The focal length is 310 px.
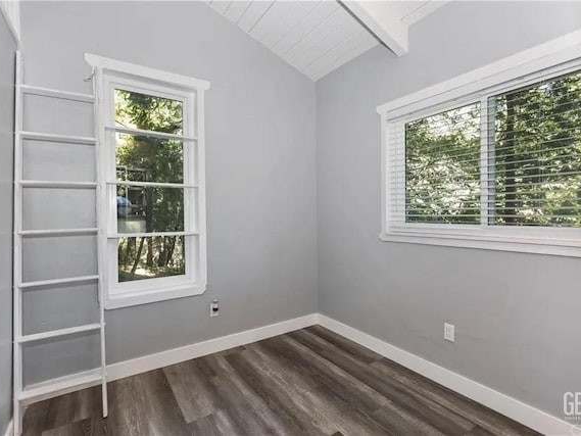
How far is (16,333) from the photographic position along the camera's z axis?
1.78m

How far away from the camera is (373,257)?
270 centimetres

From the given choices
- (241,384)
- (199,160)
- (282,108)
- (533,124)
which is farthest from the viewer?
(282,108)

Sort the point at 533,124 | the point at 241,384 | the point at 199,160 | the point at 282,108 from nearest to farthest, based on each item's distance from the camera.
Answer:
the point at 533,124 < the point at 241,384 < the point at 199,160 < the point at 282,108

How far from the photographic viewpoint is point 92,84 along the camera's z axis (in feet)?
7.24

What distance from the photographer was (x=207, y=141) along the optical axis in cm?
266

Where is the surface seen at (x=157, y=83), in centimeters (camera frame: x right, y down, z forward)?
(-106, -107, 250)

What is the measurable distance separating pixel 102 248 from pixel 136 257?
0.43m

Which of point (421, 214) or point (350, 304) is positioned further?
point (350, 304)

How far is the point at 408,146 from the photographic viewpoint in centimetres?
252

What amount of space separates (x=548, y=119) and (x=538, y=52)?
1.18 ft

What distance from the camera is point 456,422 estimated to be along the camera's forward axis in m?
1.78

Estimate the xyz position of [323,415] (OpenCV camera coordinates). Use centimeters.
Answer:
(20, 119, 188)

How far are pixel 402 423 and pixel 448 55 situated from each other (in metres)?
2.32

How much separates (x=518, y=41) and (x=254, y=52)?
208 cm

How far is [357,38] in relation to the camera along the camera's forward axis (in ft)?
8.48

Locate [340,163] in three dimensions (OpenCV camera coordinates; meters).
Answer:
(0.49, -0.52, 3.02)

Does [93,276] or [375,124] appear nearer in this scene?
[93,276]

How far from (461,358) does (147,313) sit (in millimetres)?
2267

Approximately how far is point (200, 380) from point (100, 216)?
134cm

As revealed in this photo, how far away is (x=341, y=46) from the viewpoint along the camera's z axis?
2.72 m

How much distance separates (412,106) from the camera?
2332 millimetres
